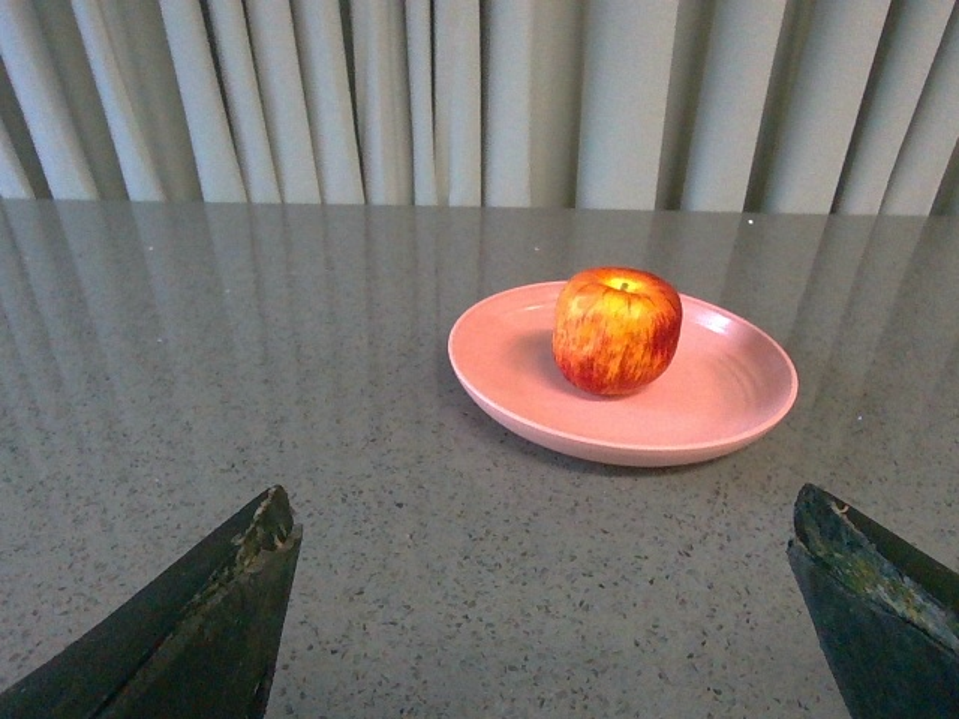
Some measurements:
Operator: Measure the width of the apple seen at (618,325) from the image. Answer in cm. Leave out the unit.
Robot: 6.7
